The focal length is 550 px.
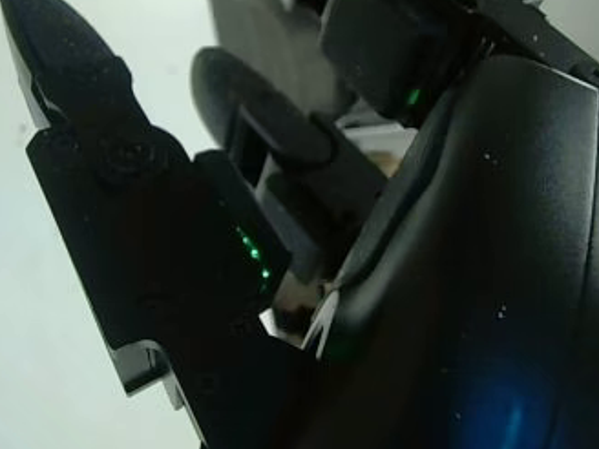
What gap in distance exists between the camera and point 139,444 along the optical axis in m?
0.361

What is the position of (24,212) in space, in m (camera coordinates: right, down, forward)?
(-0.141, -0.006, 0.285)

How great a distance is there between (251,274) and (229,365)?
0.041 ft

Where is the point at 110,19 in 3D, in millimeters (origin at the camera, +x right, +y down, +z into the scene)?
(-121, -132, 346)

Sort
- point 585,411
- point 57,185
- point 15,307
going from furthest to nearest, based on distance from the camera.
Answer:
point 15,307, point 57,185, point 585,411

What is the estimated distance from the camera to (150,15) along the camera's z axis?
384 millimetres

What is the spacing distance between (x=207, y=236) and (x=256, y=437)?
2.7cm

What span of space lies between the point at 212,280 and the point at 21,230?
24.4 centimetres

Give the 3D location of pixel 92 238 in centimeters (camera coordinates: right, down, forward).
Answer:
(-2.9, 0.2, 7.7)

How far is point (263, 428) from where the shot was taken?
0.230 feet

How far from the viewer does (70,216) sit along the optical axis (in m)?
0.077

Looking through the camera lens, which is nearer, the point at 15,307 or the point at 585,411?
the point at 585,411

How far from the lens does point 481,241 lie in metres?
0.061

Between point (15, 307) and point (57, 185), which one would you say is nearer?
point (57, 185)

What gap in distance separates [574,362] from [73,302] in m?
0.301

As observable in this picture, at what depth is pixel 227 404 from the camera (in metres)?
0.071

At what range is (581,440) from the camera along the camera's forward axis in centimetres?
5.5

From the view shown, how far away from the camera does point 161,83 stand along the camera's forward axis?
396mm

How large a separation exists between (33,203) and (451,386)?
282 mm

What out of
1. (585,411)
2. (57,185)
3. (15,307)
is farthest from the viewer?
(15,307)

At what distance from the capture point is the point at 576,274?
0.201 feet
